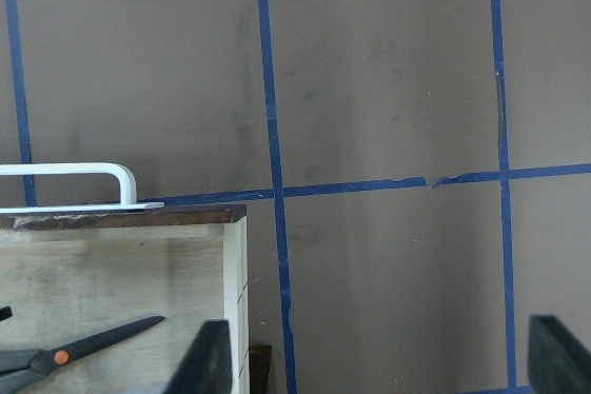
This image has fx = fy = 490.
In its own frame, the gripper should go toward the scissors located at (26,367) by 9.8 in left and 4.9 in down.
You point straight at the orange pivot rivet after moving 8.8 in left and 4.6 in down.
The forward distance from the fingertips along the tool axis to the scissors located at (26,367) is 7.7 in.
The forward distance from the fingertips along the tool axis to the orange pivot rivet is 7.8 in.
